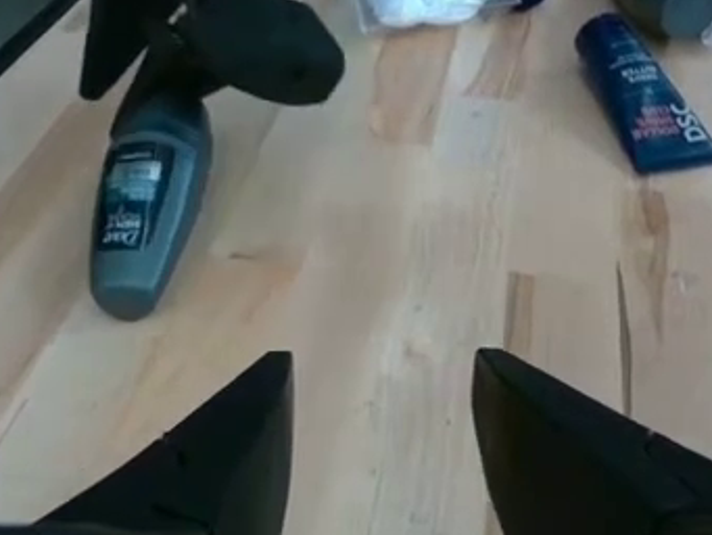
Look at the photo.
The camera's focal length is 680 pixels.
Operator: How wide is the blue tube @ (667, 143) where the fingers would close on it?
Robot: ~3.7 cm.
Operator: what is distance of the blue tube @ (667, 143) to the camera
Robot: ~32.4 cm.
